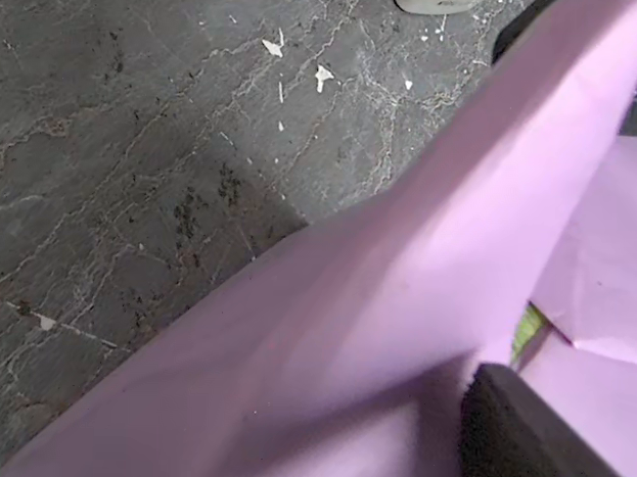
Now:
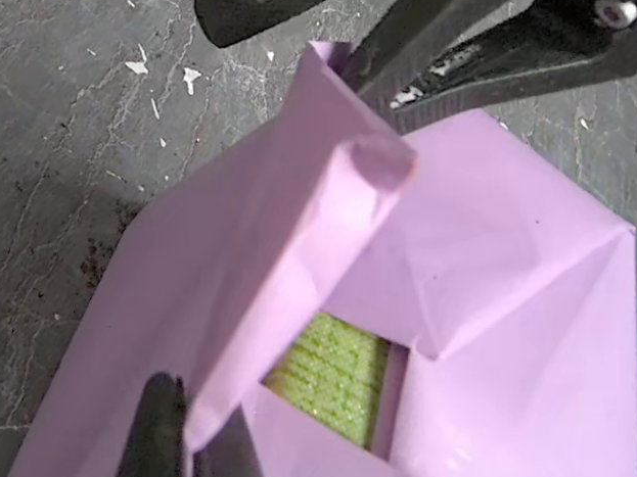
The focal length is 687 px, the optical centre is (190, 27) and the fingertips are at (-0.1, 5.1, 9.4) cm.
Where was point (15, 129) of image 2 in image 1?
[146, 62]
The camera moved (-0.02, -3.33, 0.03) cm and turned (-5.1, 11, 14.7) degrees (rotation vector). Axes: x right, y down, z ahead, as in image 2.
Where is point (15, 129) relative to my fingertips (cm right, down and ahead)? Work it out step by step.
Same point in image 1: (146, 62)
Lens distortion: small
Without the rotation = (146, 62) rotated by (5.1, -11, -14.7) degrees = (15, 29)
Parallax in y = 29 − 129 = -100 px
Pixels from centre = 29 − 27 = 2 px
Depth = (focal length × move down − pixels from centre × move ahead) / parallax = (687 × (-3.33) − 2 × 0.03) / (-100) = (-2287.71 − 0.06) / (-100) = -2287.77 / (-100) = 22.9 cm
Right of the camera ≈ -5.8 cm
Down from the camera ≈ 3.2 cm
From the fingertips = (right, down, depth) − fingertips = (-5.8, 3.2, 22.9) − (-0.1, 5.1, 9.4) = (-5.7, -1.9, 13.5) cm
Would the fingertips close on that exact spot? no
